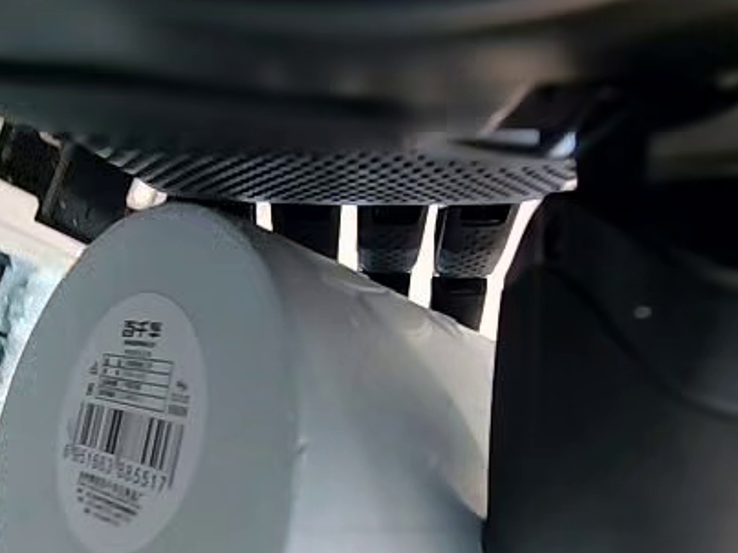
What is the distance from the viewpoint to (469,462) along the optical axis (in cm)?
6.9

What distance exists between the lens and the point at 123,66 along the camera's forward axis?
4.7 cm

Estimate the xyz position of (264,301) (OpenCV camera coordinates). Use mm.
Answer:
(-11, 3, 59)

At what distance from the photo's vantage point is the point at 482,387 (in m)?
0.083

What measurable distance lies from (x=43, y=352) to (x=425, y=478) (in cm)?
6.6

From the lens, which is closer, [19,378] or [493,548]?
[493,548]

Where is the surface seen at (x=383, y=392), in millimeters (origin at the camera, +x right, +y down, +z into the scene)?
(2, 13, 62)

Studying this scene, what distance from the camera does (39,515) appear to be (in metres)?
0.071

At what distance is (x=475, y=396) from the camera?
0.256ft

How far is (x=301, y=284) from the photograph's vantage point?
0.064 meters

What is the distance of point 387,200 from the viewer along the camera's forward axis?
8.7cm

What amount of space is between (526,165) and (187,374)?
46 mm

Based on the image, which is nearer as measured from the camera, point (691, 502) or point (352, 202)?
point (691, 502)

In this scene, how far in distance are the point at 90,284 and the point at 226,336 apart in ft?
0.116

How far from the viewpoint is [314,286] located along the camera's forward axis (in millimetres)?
65

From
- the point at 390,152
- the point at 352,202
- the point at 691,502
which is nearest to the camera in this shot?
the point at 691,502

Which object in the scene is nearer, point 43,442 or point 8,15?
point 8,15

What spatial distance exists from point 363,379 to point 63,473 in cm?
4.5

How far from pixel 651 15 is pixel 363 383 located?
0.040 metres

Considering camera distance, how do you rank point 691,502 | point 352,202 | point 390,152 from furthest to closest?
point 352,202 > point 390,152 > point 691,502

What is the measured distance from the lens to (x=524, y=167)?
0.069m

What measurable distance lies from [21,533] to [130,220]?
1.89 inches

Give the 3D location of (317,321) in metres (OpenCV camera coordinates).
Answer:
(-0.006, 0.005, 0.061)
